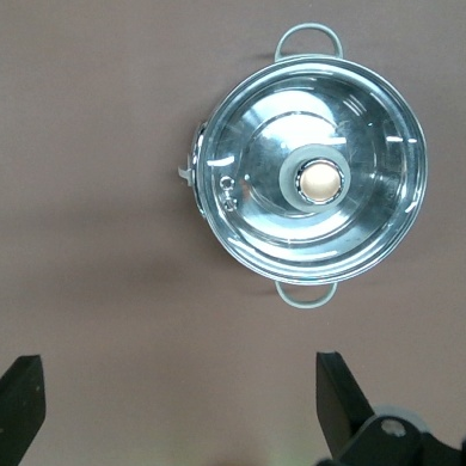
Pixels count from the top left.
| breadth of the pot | 24 cm. |
